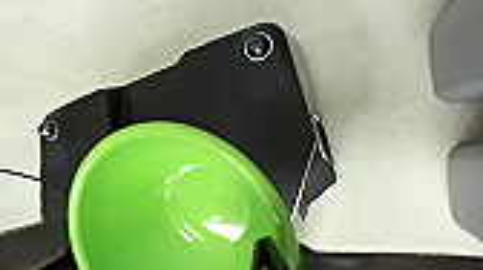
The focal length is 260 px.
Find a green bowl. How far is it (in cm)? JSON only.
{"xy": [179, 202], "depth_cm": 16.8}
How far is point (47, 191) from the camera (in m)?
0.611
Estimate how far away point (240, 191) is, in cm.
15.7
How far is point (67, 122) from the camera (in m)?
0.624
